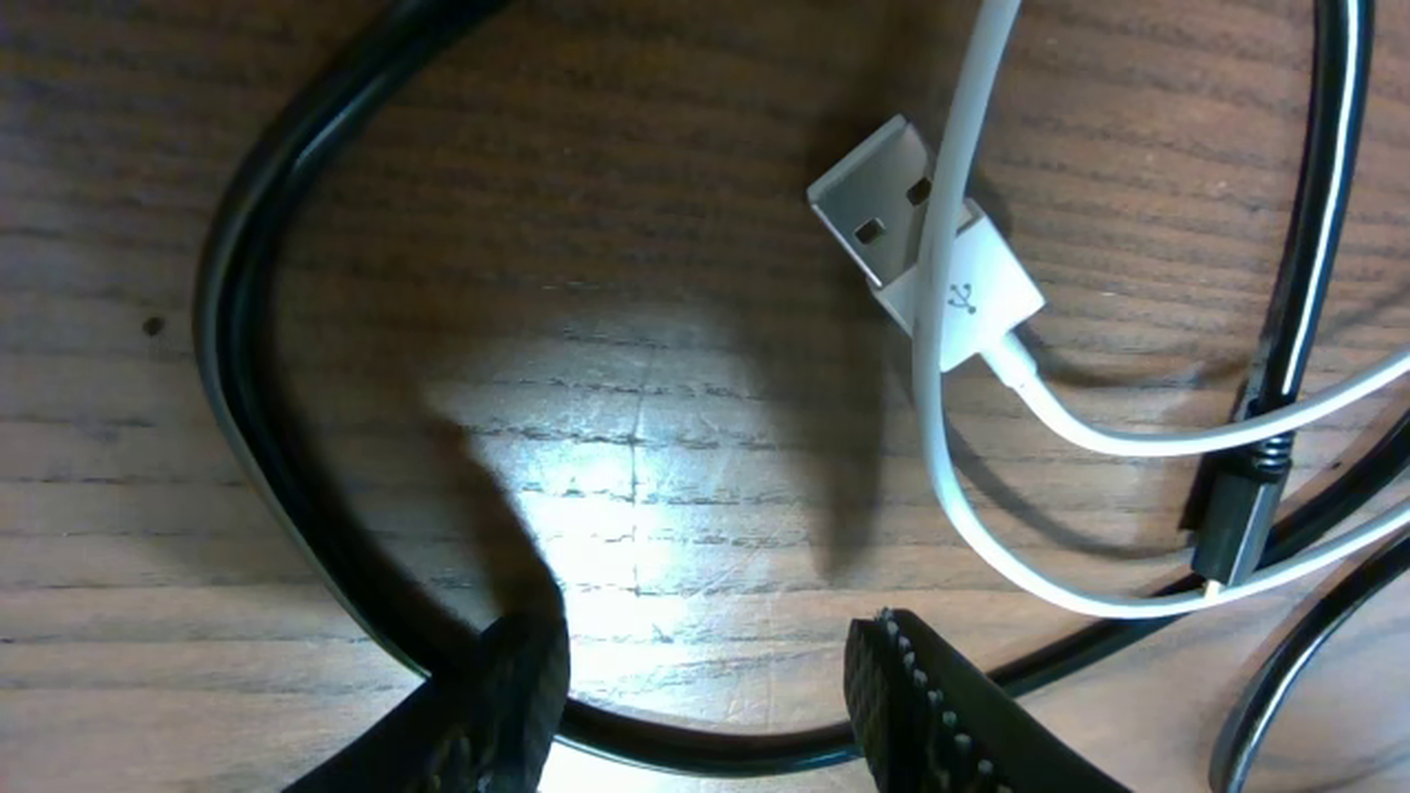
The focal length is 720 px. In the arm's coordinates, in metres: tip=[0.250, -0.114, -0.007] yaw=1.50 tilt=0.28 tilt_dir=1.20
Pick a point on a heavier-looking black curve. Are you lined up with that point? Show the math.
Heavier-looking black curve: at (413, 31)
Spot straight below the gripper: (690, 612)
Gap right in the picture ~ -0.022 m
Gap up in the picture ~ 0.074 m
Picture right, in the arm's axes = (cos(yaw), sin(yaw)) = (cos(1.50), sin(1.50)) = (0.071, 0.997)
Picture up, in the arm's axes = (-sin(yaw), cos(yaw)) = (-0.997, 0.071)
Move = gap right * picture right + gap up * picture up = -0.022 * (0.071, 0.997) + 0.074 * (-0.997, 0.071) = (-0.075, -0.017) m
Goal = tip + move = (0.250, -0.114) + (-0.075, -0.017) = (0.175, -0.131) m
Distance to move = sqrt((-0.075)**2 + (-0.017)**2) = 0.077 m
Lined up (within 0.02 m)? 0.077 >= 0.02, so no
